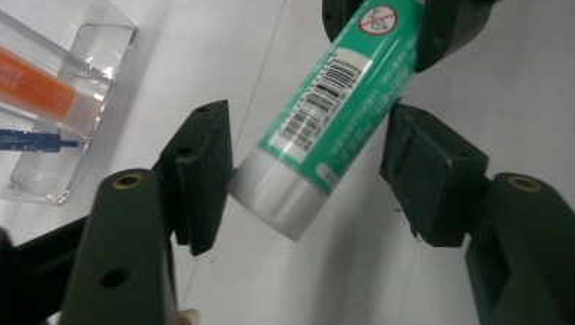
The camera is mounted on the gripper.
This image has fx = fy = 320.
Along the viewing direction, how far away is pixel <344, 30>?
3.6 in
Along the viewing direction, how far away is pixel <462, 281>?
4.7 in
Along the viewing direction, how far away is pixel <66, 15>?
9.5 in
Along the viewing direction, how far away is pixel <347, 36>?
3.5 in
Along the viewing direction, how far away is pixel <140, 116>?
7.5 in
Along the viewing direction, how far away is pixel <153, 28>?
8.2 in
